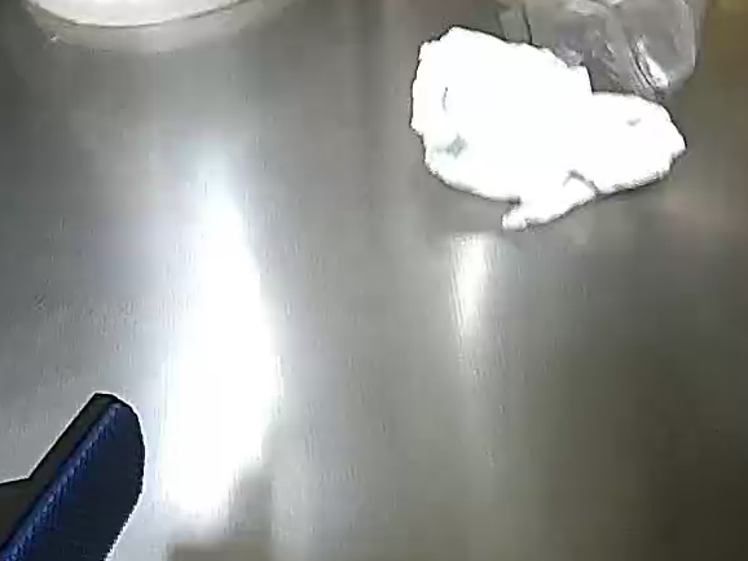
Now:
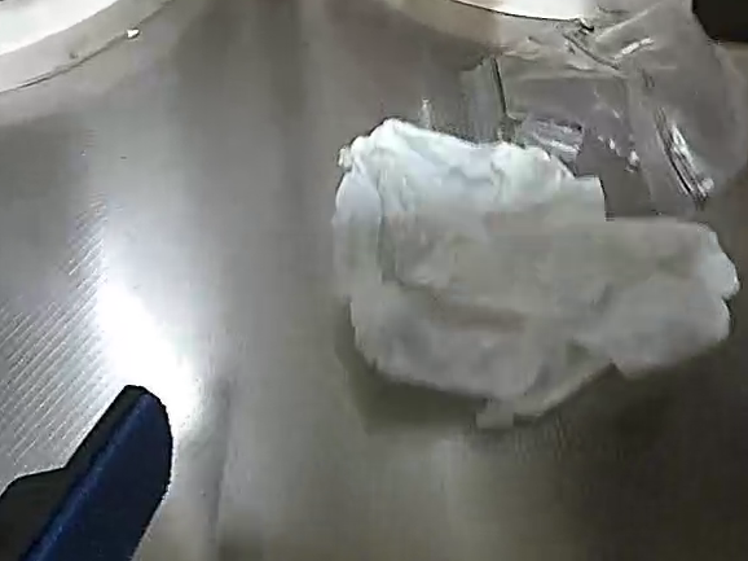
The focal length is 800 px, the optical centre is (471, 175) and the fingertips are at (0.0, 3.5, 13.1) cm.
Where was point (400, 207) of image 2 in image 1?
[453, 84]
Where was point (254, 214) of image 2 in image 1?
[336, 152]
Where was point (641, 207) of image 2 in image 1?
[616, 89]
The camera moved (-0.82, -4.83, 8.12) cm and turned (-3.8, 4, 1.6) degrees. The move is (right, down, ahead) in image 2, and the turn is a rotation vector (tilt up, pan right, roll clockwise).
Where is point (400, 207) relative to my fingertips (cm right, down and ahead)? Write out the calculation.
Match in image 1: (453, 84)
Lens distortion: small
With the camera's turn undone = (453, 84) rotated by (3.8, -4, -1.6) degrees = (393, 31)
Parallax in y = 31 - 207 = -176 px
Pixels from centre = 31 - 175 = -144 px
Depth = (focal length * move down - pixels from centre * move ahead) / parallax = (800 * (-4.83) - (-144) * 8.12) / (-176) = (-3864 - (-1169.28)) / (-176) = -2694.72 / (-176) = 15.3 cm
Right of the camera = (x - centre x) * depth / focal length = (400 - 471) * 15.3 / 800 = -1.4 cm
Down from the camera = (y - centre y) * depth / focal length = (207 - 175) * 15.3 / 800 = 0.6 cm
Offset = (right, down, depth) - fingertips = (-1.4, 0.6, 15.3) - (0.0, 3.5, 13.1) = (-1.4, -2.9, 2.2) cm
Would the fingertips close on that exact spot? no
